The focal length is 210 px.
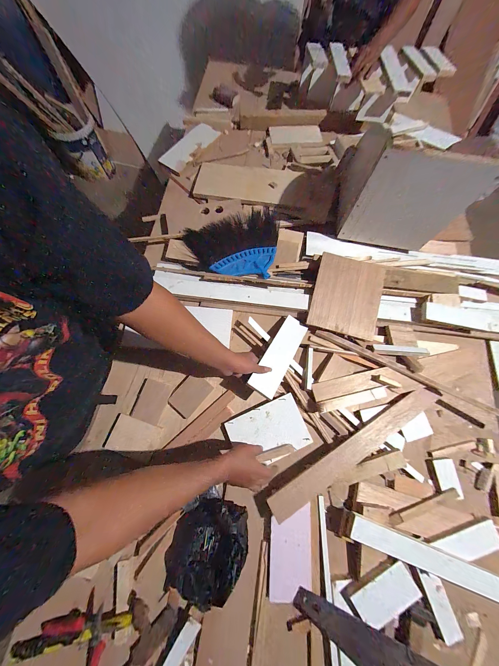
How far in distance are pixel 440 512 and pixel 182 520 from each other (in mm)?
665

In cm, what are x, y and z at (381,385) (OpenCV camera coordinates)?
(38.1, 15.0, 61.7)

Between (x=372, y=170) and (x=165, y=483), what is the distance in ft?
2.715

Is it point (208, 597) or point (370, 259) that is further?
point (370, 259)

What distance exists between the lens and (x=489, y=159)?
0.488 meters

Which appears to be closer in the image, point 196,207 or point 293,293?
point 293,293

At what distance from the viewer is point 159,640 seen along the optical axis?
1.541ft

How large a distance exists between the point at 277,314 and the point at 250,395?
272 mm

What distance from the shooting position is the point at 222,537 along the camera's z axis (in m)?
0.508

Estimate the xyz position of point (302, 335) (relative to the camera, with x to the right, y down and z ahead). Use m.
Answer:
(0.171, 0.007, 0.694)

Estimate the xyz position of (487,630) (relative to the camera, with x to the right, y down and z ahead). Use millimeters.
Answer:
(561, 700, 505)

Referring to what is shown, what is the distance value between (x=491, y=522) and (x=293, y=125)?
1.460 m

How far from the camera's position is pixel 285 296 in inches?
27.24

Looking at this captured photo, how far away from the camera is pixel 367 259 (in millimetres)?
740

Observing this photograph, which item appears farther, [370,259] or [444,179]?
[370,259]

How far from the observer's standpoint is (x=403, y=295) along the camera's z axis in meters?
0.706

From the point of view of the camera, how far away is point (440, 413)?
2.084 ft

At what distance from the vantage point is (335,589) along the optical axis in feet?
1.659

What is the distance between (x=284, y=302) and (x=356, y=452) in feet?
1.510

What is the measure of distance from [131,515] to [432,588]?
71.7cm

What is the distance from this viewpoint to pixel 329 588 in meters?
0.505
